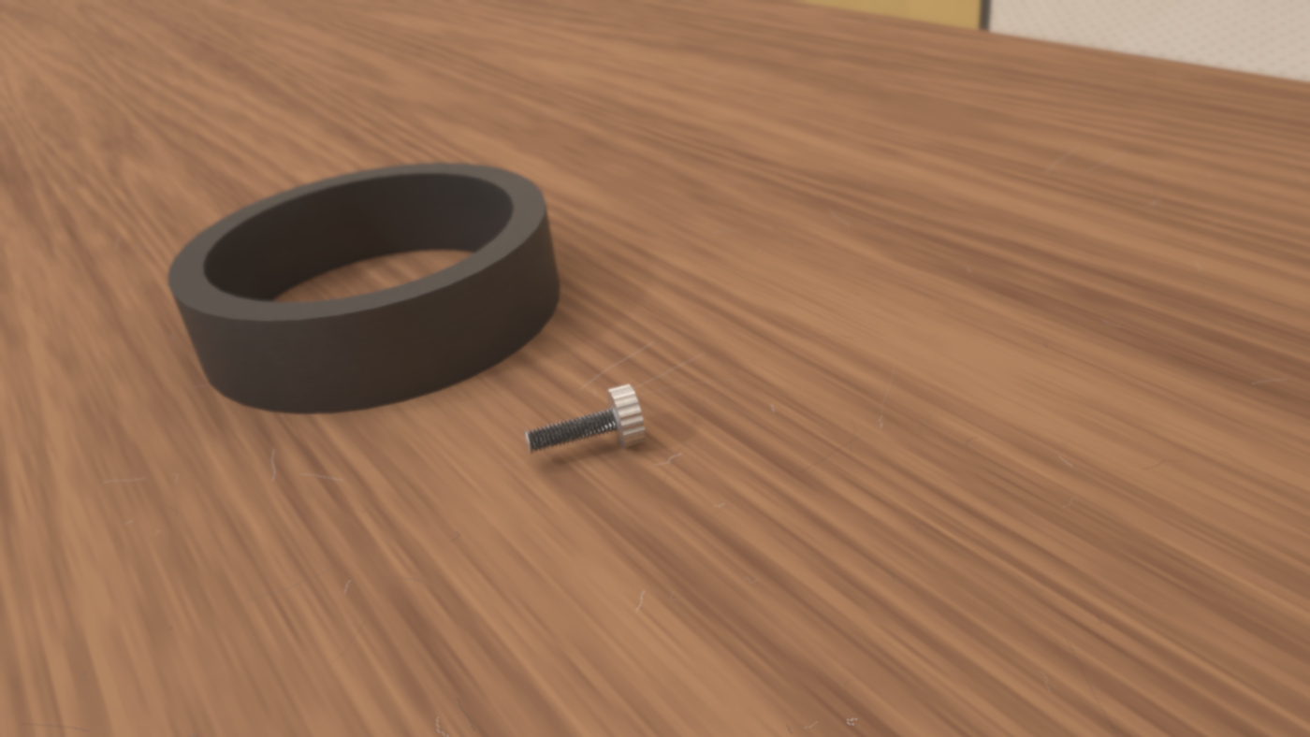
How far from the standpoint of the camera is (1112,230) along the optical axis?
25.9cm

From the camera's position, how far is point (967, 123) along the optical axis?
1.105 ft

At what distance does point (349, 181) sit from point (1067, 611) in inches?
8.47

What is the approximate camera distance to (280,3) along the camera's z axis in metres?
0.673

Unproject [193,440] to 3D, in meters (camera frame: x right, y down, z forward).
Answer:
(-0.101, 0.016, 0.219)

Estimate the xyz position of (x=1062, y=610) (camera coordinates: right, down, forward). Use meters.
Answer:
(0.062, 0.037, 0.153)

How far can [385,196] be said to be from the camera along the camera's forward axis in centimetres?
28.5

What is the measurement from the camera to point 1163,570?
0.157 m

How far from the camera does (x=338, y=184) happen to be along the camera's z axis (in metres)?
0.280

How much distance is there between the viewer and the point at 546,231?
24.7 centimetres

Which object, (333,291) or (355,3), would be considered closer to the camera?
(333,291)

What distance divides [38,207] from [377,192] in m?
0.167

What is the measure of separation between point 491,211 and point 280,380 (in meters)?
0.081

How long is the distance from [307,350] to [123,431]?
0.164 ft

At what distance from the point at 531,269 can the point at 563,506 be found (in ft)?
0.234

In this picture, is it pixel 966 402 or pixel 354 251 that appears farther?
pixel 354 251

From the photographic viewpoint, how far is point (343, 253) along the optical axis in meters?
0.289

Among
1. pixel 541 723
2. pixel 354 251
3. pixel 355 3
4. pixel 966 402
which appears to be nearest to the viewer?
pixel 541 723

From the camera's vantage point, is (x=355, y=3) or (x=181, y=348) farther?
(x=355, y=3)

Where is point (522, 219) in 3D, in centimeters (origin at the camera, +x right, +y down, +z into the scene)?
(-3.2, -3.6, 24.4)

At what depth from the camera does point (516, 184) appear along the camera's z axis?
265 mm

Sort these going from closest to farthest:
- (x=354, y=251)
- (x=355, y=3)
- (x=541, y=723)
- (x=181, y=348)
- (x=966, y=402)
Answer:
(x=541, y=723) < (x=966, y=402) < (x=181, y=348) < (x=354, y=251) < (x=355, y=3)

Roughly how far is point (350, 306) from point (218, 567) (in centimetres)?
6.0
